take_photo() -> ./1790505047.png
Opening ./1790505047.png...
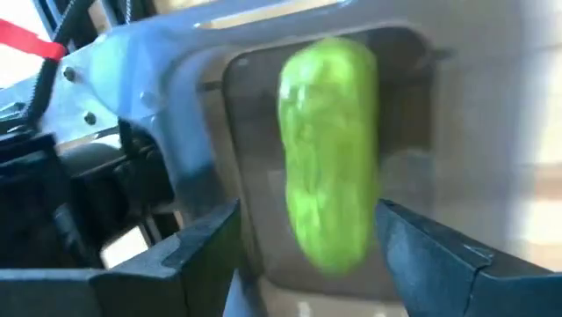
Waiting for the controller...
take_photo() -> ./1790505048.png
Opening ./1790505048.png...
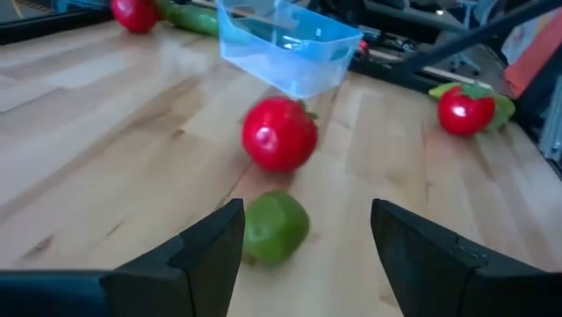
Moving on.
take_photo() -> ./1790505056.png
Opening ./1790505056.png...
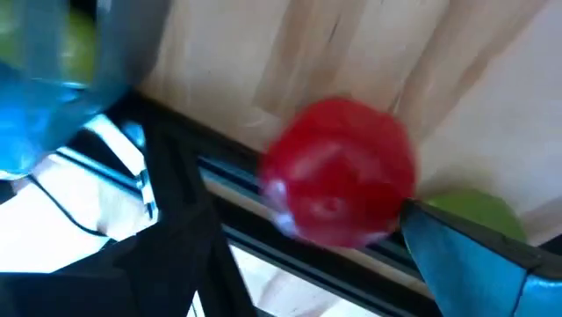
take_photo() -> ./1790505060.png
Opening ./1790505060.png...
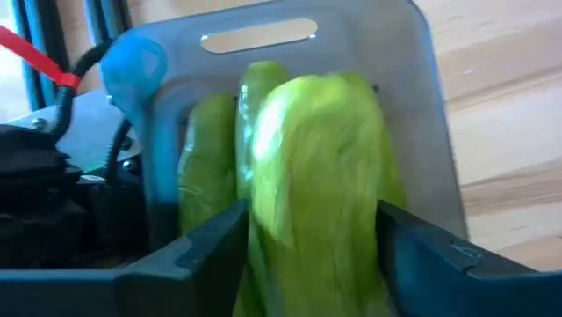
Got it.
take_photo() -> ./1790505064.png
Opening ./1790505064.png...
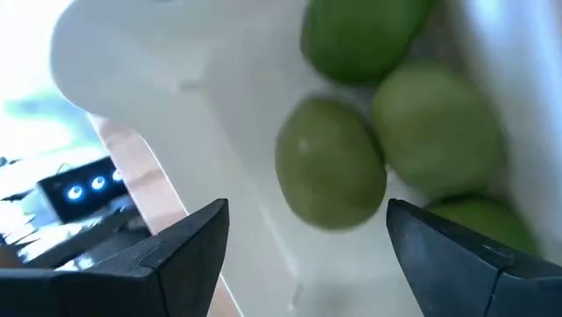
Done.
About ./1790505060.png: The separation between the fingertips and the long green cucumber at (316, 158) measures 2.9 cm.
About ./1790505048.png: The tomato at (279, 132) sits 13.4 cm from the gripper's fingertips.
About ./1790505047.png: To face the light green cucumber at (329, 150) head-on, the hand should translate 1.0 cm to the right and 1.7 cm up.
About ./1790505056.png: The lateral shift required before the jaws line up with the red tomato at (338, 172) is 1.3 cm to the right.
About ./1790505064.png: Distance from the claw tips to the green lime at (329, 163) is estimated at 2.2 cm.
